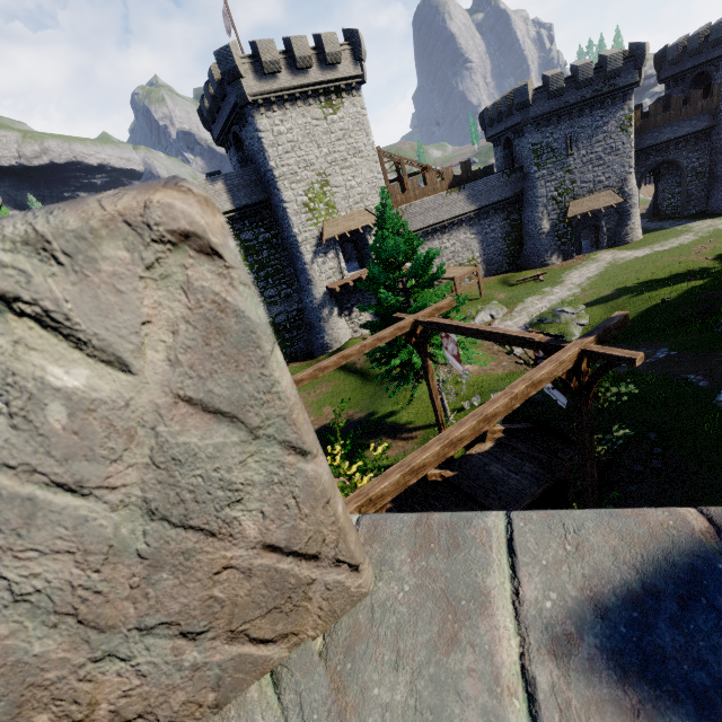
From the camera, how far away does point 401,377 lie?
16.6 meters

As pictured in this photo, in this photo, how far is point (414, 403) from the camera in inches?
819

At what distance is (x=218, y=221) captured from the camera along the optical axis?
60 cm

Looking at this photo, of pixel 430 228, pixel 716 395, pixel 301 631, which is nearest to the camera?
pixel 301 631

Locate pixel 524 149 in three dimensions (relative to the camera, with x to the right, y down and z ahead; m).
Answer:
(16.41, -21.30, 36.34)

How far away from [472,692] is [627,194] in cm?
4820

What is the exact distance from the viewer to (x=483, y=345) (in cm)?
2669

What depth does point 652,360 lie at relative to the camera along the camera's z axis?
53.1ft

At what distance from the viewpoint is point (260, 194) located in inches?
1164

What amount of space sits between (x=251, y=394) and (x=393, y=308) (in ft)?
50.3

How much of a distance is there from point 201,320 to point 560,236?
4547 cm

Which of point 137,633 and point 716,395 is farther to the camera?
point 716,395

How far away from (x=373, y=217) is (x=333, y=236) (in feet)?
14.7

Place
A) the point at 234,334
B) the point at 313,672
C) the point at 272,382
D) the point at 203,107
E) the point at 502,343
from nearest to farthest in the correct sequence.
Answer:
the point at 234,334 → the point at 272,382 → the point at 313,672 → the point at 502,343 → the point at 203,107

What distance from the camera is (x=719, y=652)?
64 centimetres

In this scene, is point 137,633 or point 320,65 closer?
point 137,633

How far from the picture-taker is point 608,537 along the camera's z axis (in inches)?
34.5

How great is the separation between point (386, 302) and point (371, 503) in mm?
11200

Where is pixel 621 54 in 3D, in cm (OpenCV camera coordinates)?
(2275, -2679, 3158)

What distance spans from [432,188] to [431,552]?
40192 mm

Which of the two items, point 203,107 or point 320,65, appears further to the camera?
point 203,107

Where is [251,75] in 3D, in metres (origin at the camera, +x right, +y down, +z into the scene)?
(-7.60, -19.76, 24.94)

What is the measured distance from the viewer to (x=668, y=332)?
18109 mm
